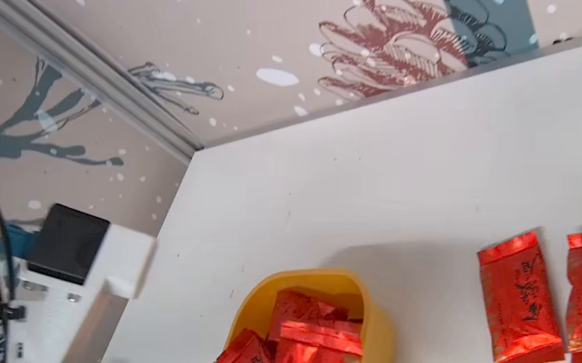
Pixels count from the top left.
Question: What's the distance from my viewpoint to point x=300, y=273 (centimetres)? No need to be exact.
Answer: 44 cm.

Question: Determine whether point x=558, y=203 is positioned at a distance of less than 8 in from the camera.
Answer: No.

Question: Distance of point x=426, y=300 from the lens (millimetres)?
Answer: 405 mm.

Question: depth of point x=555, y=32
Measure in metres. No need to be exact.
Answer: 0.49 m.

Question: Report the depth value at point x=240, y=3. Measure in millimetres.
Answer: 661 mm.

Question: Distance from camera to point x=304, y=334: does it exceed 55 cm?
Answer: No.

